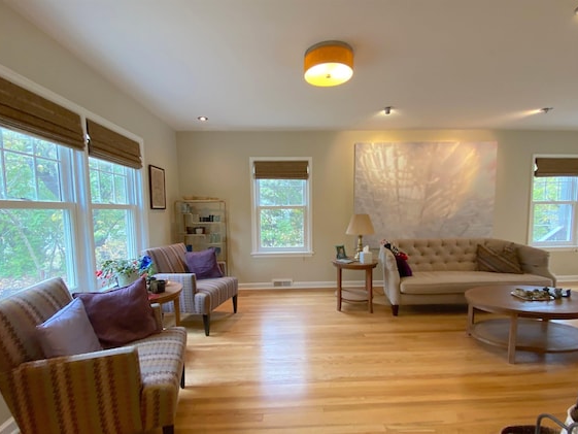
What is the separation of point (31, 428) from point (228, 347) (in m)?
1.45

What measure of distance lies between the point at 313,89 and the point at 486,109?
2.28m

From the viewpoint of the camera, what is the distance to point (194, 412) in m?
1.76

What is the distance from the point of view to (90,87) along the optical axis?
7.58ft

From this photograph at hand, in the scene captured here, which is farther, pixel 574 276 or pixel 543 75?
pixel 574 276

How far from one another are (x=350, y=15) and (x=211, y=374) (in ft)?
8.91

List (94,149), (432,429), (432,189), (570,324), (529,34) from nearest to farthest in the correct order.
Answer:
(432,429)
(529,34)
(94,149)
(570,324)
(432,189)

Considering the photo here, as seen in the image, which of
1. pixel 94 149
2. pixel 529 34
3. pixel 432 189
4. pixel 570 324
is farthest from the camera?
pixel 432 189

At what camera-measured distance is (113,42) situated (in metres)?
1.97

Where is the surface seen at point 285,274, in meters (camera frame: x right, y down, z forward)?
(-0.05, 0.92, 4.33)

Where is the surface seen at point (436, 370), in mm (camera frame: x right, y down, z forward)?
(1165, 1215, 2145)

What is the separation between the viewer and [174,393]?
1.39 metres

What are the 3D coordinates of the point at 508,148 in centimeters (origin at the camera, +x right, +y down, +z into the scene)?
(347, -107, 428)

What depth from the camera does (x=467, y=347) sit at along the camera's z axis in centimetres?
247

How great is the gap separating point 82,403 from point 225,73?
2464 millimetres

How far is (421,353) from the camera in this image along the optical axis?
7.88ft

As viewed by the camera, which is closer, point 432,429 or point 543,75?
point 432,429

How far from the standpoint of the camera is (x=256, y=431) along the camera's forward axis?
1.60 m

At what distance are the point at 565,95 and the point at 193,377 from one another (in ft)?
15.1

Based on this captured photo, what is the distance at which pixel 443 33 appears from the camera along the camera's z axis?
1871mm

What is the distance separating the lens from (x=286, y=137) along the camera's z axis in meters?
4.24

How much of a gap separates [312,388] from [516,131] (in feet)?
16.0

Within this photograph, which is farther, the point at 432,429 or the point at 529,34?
the point at 529,34
